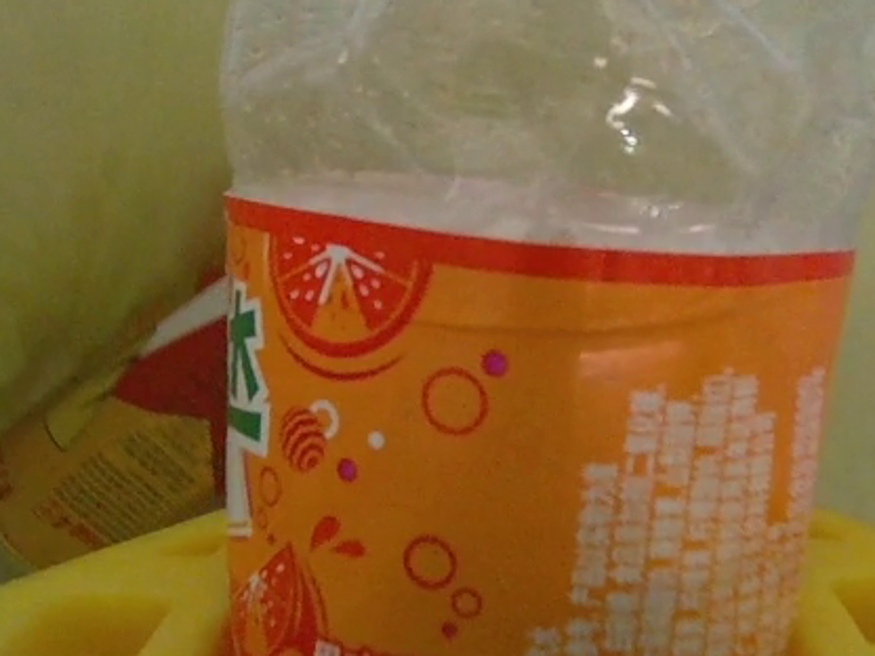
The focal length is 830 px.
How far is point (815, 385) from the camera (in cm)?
6.3
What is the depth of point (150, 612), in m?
0.069
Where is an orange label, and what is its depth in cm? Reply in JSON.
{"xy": [522, 463], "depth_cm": 5.4}
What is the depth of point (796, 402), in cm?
6.1
